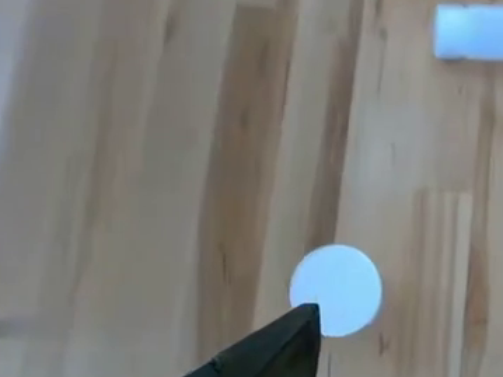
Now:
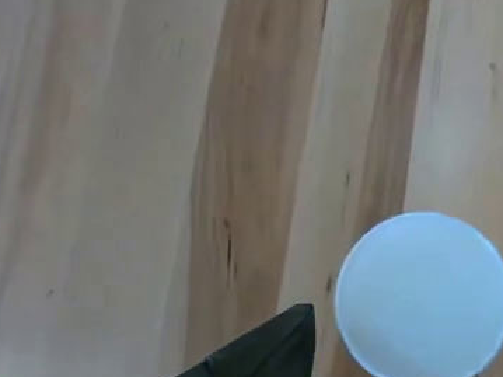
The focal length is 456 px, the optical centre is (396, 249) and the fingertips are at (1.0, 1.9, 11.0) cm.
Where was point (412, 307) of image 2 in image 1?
[330, 293]
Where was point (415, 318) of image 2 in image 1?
[332, 299]
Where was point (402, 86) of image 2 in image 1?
[334, 159]
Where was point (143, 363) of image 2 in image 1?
[169, 344]
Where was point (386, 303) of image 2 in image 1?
[317, 291]
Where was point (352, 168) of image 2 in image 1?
[302, 213]
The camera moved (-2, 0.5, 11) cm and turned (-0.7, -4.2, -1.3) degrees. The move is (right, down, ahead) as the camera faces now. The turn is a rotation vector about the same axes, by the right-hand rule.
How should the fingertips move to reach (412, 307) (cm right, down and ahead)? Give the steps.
Match in image 1: (330, 293)
Lens distortion: small
With the camera's turn undone = (330, 293) rotated by (0.7, 4.2, 1.3) degrees = (363, 286)
Disparity in x = 363 - 412 = -49 px
Pixels from centre = 363 - 396 = -33 px
Depth = (focal length × move right - pixels from centre × move ahead) / disparity = (456 × (-2) - (-33) × 11) / (-49) = (-912 - (-363)) / (-49) = -549 / (-49) = 11.2 cm
Right of the camera = (x - centre x) × depth / focal length = (412 - 396) × 11.2 / 456 = 0.4 cm
Down from the camera = (y - centre y) × depth / focal length = (307 - 249) × 11.2 / 456 = 1.4 cm
Offset = (right, down, depth) - fingertips = (0.4, 1.4, 11.2) - (1.0, 1.9, 11.0) = (-0.6, -0.5, 0.2) cm
Between the fingers? yes
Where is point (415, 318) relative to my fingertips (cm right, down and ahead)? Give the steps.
Match in image 1: (332, 299)
Lens distortion: small
With the camera's turn undone = (332, 299) rotated by (0.7, 4.2, 1.3) degrees = (365, 292)
Disparity in x = 365 - 415 = -50 px
Pixels from centre = 365 - 396 = -31 px
Depth = (focal length × move right - pixels from centre × move ahead) / disparity = (456 × (-2) - (-31) × 11) / (-50) = (-912 - (-341)) / (-50) = -571 / (-50) = 11.4 cm
Right of the camera = (x - centre x) × depth / focal length = (415 - 396) × 11.4 / 456 = 0.5 cm
Down from the camera = (y - centre y) × depth / focal length = (318 - 249) × 11.4 / 456 = 1.7 cm
Offset = (right, down, depth) - fingertips = (0.5, 1.7, 11.4) - (1.0, 1.9, 11.0) = (-0.5, -0.2, 0.4) cm
Between the fingers? yes
